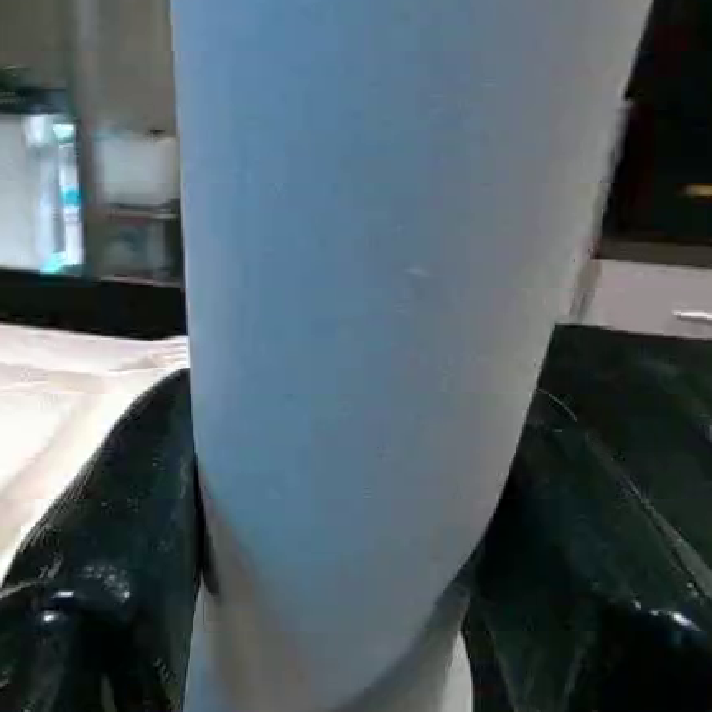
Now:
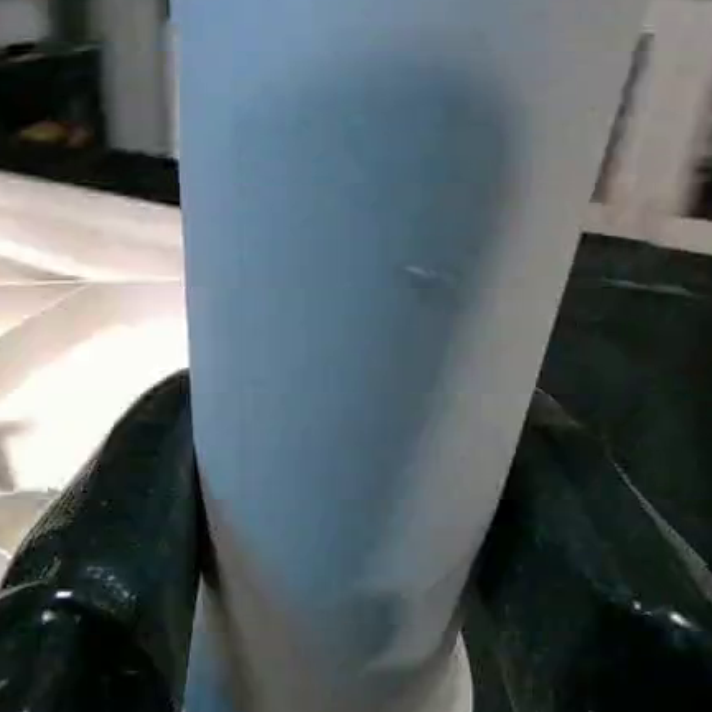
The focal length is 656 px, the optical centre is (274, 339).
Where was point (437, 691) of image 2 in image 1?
on the gripper
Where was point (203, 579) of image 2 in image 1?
on the gripper
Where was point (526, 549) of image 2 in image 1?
on the gripper
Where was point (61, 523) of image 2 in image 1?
on the gripper
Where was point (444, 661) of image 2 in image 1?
on the gripper
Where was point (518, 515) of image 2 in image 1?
on the gripper
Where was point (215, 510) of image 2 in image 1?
on the gripper
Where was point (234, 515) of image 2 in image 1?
on the gripper
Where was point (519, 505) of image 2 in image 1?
on the gripper
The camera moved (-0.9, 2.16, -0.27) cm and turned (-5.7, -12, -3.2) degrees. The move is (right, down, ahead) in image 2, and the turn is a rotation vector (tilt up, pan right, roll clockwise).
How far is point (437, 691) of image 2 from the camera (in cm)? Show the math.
In image 1: it moves with the camera, so can't triangulate
Depth ≈ 8.4 cm
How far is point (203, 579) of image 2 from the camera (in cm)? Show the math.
In image 1: it moves with the camera, so can't triangulate
Depth ≈ 8.0 cm
